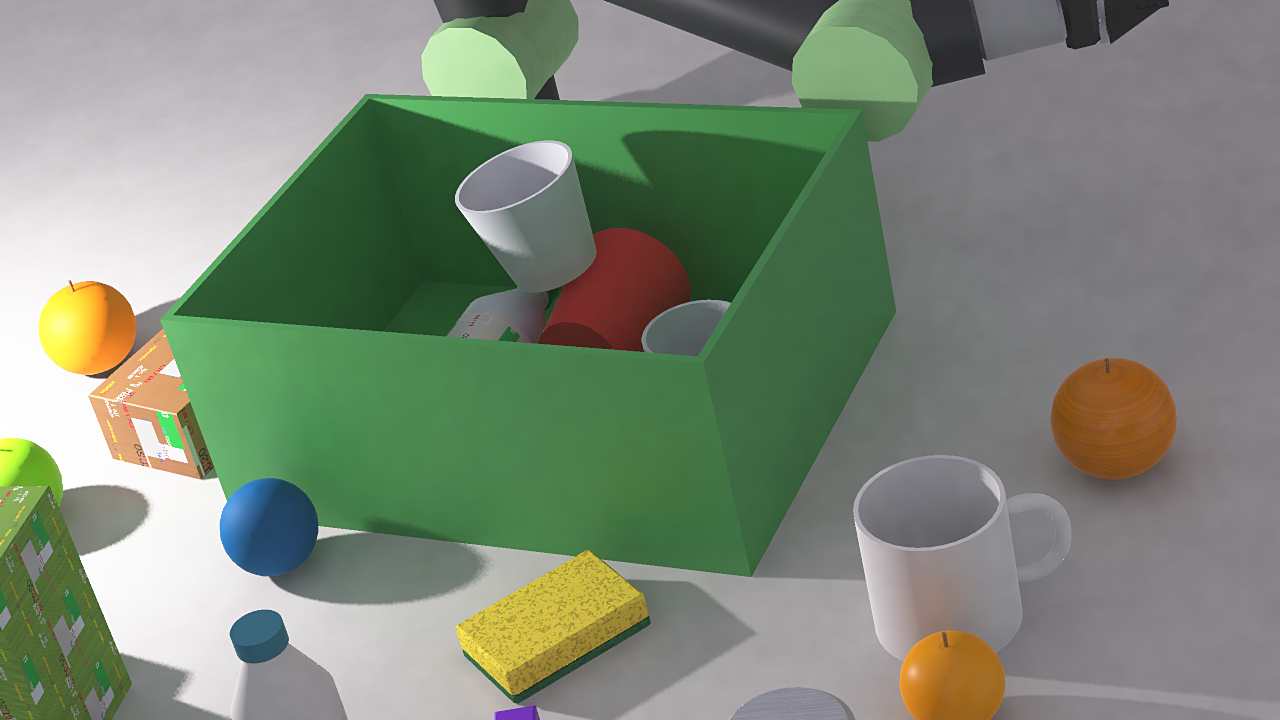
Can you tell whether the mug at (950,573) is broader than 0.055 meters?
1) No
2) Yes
2
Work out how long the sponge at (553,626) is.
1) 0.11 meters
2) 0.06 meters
1
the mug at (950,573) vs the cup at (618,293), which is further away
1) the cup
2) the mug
1
